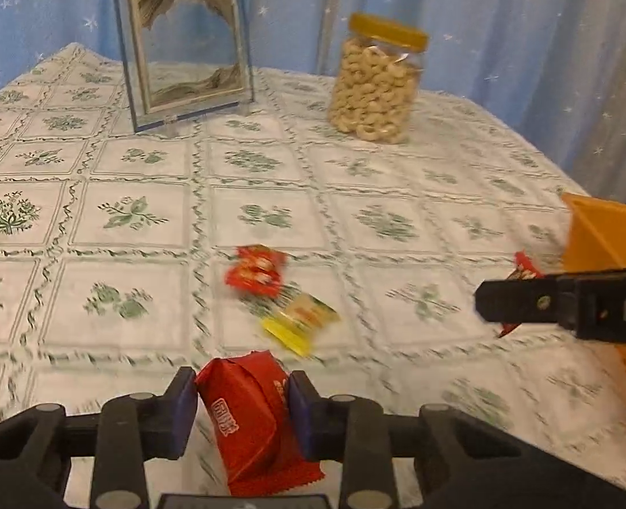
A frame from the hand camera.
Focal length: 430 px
<question>Tell me the distance between the camera and the point at (x=215, y=465). Answer in centimeters. Round it. Digits only.</question>
<answer>17</answer>
<question>Let me check the distance from the point at (x=24, y=368) to the point at (x=215, y=465). Answer in centimeters. Round it. Digits only.</question>
<answer>11</answer>
<question>Let me know the depth of the point at (x=329, y=236). Answer in centimeters. Round it. Digits only.</question>
<answer>33</answer>
<question>Which is closer to the camera if you compare the point at (x=588, y=73) and the point at (x=198, y=214)?</question>
<answer>point at (x=198, y=214)</answer>
<question>How far is the point at (x=18, y=174) from where the picture was taken? Answer in centimeters. Round it. Digits only.</question>
<answer>30</answer>
<question>Could you estimate how far the point at (x=24, y=368) is from the camera? Answer in centimeters. Round it. Digits only.</question>
<answer>18</answer>
<question>Depth estimate for the point at (x=325, y=239), please. Answer in centimeters. Round it. Digits only.</question>
<answer>32</answer>
